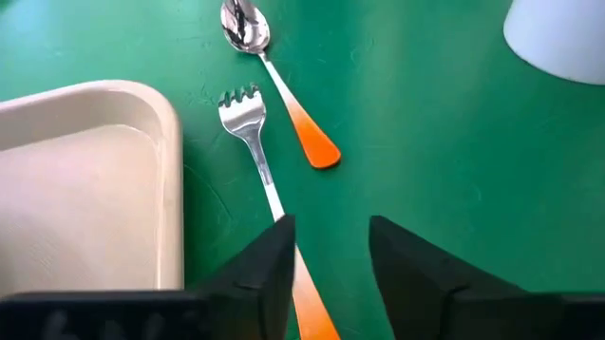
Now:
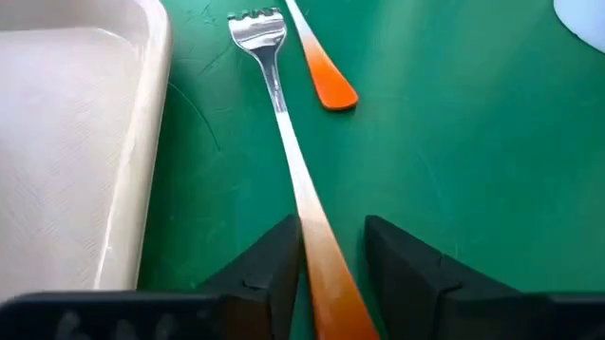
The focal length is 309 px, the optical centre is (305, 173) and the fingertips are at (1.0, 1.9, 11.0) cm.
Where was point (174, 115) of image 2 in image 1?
[190, 193]
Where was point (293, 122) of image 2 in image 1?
[279, 192]
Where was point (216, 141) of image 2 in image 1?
[227, 209]
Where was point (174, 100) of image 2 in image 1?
[188, 179]
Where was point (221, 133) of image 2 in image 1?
[230, 202]
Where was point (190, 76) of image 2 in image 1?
[199, 154]
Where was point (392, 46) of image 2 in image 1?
[369, 97]
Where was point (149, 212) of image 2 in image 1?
[185, 270]
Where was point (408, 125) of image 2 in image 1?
[388, 172]
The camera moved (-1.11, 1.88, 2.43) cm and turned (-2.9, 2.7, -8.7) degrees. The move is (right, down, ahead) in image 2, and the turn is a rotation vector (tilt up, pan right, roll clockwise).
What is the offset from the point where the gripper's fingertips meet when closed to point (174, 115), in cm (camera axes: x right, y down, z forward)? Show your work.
In image 1: (190, 193)
Lens distortion: small
With the camera's turn undone = (190, 193) rotated by (2.9, -2.7, 8.7) degrees = (173, 159)
Shift in y = 159 - 115 = 44 px
Pixels from centre = 159 - 173 = -14 px
Depth = (focal length × move down - pixels from centre × move ahead) / shift = (309 × 1.88 - (-14) × 2.43) / 44 = (580.92 - (-34.02)) / 44 = 614.94 / 44 = 14.0 cm
Right of the camera = (x - centre x) × depth / focal length = (174 - 305) × 14.0 / 309 = -5.9 cm
Down from the camera = (y - centre y) × depth / focal length = (115 - 173) × 14.0 / 309 = -2.6 cm
From the fingertips = (right, down, depth) - fingertips = (-5.9, -2.6, 14.0) - (1.0, 1.9, 11.0) = (-6.9, -4.5, 3.0) cm
Would the fingertips close on that exact spot? no
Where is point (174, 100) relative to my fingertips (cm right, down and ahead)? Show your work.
In image 1: (188, 179)
Lens distortion: small
With the camera's turn undone = (188, 179) rotated by (2.9, -2.7, 8.7) degrees = (173, 144)
Shift in y = 144 - 100 = 44 px
Pixels from centre = 144 - 173 = -29 px
Depth = (focal length × move down - pixels from centre × move ahead) / shift = (309 × 1.88 - (-29) × 2.43) / 44 = (580.92 - (-70.47)) / 44 = 651.39 / 44 = 14.8 cm
Right of the camera = (x - centre x) × depth / focal length = (174 - 305) × 14.8 / 309 = -6.3 cm
Down from the camera = (y - centre y) × depth / focal length = (100 - 173) × 14.8 / 309 = -3.5 cm
From the fingertips = (right, down, depth) - fingertips = (-6.3, -3.5, 14.8) - (1.0, 1.9, 11.0) = (-7.3, -5.4, 3.8) cm
Would the fingertips close on that exact spot? no
